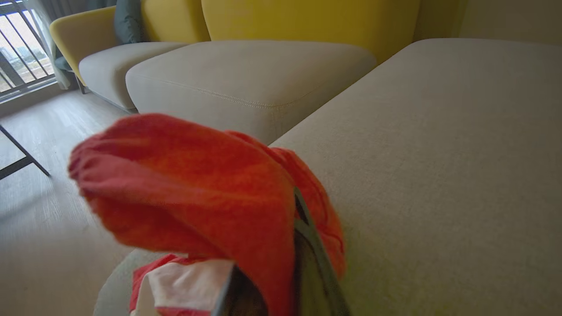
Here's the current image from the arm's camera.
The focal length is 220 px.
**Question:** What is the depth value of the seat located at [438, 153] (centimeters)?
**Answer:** 22.8

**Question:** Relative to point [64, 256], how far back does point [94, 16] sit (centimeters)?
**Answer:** 114.7

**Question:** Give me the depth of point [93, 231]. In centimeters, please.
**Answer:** 72.8

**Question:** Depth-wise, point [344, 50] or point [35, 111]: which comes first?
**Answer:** point [344, 50]

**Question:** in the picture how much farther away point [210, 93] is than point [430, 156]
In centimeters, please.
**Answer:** 36.5

